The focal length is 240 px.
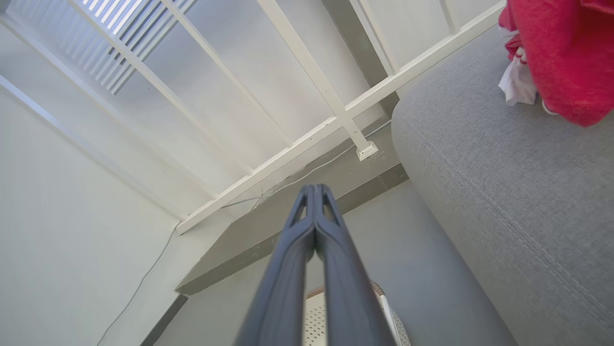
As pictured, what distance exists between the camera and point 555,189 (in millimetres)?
178

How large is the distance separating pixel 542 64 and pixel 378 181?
58.5 cm

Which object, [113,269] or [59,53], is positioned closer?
[59,53]

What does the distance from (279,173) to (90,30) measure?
2.662ft

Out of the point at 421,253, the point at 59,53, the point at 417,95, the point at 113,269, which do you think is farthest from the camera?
the point at 113,269

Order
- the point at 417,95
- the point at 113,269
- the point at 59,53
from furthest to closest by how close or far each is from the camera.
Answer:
the point at 113,269 → the point at 59,53 → the point at 417,95

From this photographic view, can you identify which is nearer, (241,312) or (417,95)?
(417,95)

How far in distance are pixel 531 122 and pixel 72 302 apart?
4.178 feet

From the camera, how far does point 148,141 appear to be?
32.64 inches

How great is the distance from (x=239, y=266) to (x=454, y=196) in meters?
0.871

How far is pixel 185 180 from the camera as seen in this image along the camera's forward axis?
1.009m

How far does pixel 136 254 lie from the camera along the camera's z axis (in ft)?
2.969

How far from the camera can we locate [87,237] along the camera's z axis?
79.9 centimetres

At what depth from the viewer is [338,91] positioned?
0.947m

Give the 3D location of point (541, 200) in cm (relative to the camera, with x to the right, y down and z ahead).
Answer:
(19.0, 2.3, 18.4)

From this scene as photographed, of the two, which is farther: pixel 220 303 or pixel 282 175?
pixel 282 175

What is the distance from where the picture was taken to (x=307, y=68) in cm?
67.7

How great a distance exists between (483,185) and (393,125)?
252 mm

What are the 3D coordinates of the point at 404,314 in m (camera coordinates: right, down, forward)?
(0.203, 0.297, 0.486)

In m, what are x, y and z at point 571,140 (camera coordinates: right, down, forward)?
(0.220, -0.027, 0.185)

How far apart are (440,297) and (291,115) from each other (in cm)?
79.9

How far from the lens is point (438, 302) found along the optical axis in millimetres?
462

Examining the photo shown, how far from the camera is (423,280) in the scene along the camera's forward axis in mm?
506
